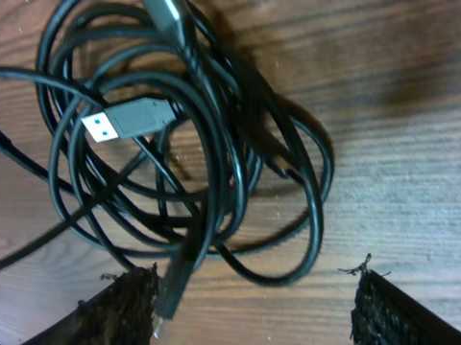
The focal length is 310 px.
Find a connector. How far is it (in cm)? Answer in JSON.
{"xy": [139, 116], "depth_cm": 12.8}
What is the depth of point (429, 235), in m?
0.135
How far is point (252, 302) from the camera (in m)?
0.208
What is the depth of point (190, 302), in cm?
23.7
